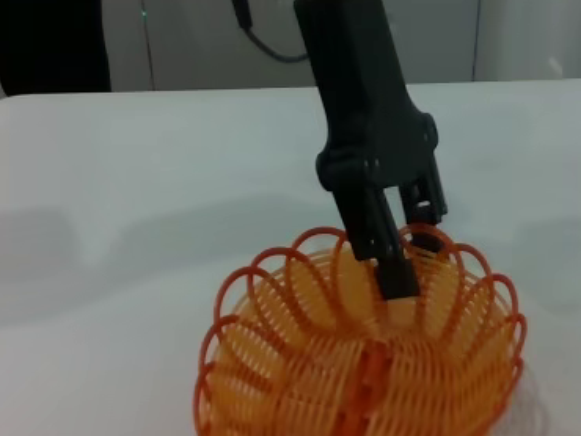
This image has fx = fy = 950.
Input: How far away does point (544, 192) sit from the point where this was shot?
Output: approx. 63.3 cm
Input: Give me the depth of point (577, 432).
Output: approx. 43.4 cm
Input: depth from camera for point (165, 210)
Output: approx. 60.9 cm
